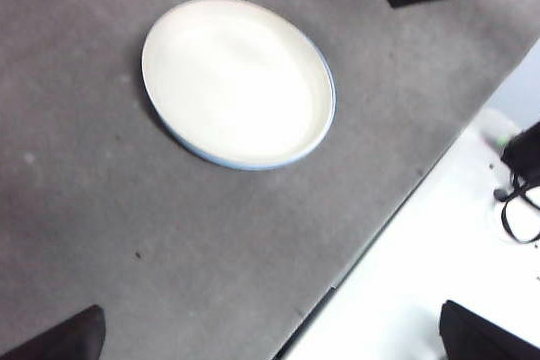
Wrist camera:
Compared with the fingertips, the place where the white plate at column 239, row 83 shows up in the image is higher.
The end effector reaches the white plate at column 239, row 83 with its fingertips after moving 0.039 m left, 0.023 m up and 0.406 m forward.
